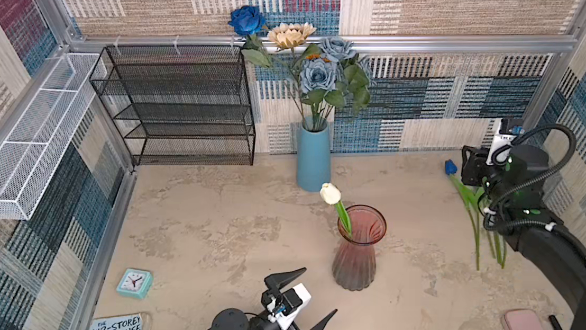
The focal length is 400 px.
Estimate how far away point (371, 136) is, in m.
1.245
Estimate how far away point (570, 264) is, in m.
0.540
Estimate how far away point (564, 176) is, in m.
1.055
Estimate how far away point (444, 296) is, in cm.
95.3
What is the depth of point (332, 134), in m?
1.239
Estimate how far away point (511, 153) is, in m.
0.687
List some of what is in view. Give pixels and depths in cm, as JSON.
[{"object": "black wire shelf rack", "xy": [172, 105], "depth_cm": 112.9}]
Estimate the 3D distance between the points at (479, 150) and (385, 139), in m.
0.469
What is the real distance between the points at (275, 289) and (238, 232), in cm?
37.6
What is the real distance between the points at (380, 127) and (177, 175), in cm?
62.7
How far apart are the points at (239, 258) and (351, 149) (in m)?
0.511
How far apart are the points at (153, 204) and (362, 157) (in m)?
0.640
